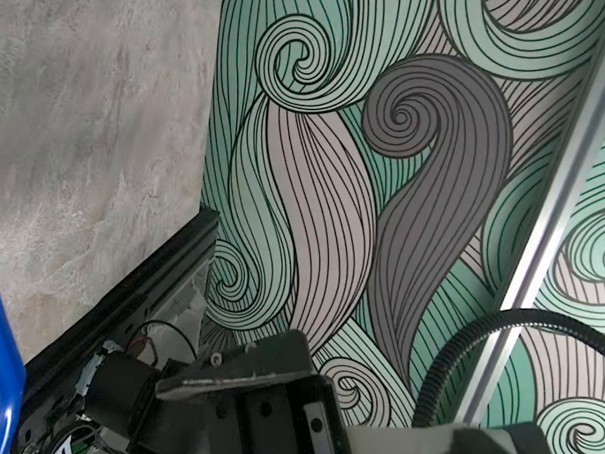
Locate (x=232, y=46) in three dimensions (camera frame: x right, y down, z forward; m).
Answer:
(-0.096, -0.227, 0.609)

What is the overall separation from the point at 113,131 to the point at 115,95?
0.029 metres

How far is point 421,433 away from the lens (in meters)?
0.249

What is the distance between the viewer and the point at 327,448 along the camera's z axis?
0.252 meters

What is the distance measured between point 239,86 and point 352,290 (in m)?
0.314

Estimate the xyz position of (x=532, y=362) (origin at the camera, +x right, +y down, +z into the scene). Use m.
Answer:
(0.283, 0.157, 0.692)

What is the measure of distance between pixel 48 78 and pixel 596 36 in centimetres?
54.0

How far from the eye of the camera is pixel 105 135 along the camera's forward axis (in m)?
0.372

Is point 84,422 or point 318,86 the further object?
point 318,86

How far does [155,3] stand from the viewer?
0.389m

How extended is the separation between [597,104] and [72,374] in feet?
1.867

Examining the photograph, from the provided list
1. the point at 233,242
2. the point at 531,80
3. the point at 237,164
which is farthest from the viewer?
the point at 233,242

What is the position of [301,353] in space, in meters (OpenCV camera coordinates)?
(-0.003, 0.057, 0.241)

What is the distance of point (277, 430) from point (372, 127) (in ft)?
1.419

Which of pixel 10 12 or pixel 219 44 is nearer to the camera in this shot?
pixel 10 12

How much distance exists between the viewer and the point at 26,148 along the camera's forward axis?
0.287 m

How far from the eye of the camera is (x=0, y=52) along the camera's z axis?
0.800ft

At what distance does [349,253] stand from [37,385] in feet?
1.421

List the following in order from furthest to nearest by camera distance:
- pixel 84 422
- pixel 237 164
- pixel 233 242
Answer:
pixel 233 242 → pixel 237 164 → pixel 84 422

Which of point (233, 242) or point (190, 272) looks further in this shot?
point (233, 242)

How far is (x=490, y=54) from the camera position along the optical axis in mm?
561

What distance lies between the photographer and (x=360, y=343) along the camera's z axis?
741 millimetres

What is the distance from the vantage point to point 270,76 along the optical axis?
61.5 cm
